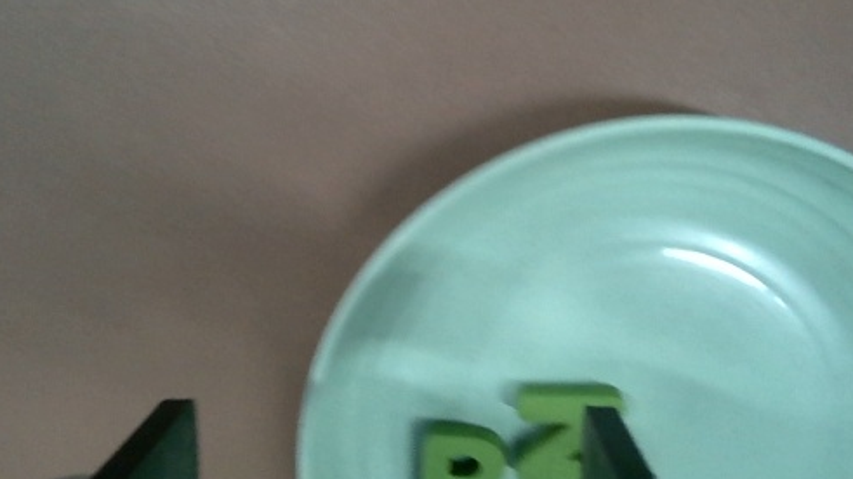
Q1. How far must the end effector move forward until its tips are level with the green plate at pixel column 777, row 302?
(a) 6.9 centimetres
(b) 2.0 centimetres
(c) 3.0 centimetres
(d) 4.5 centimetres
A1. c

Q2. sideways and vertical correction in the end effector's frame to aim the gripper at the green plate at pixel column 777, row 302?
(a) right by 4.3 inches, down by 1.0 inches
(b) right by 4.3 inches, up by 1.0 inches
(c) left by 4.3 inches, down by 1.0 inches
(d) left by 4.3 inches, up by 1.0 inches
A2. b

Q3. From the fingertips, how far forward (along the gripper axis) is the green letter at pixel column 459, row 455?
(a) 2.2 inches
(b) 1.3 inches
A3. b

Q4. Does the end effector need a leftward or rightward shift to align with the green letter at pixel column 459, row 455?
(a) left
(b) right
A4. b

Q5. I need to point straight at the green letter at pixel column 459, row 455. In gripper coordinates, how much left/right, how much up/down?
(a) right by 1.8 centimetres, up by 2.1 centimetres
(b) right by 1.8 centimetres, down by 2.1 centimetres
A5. b

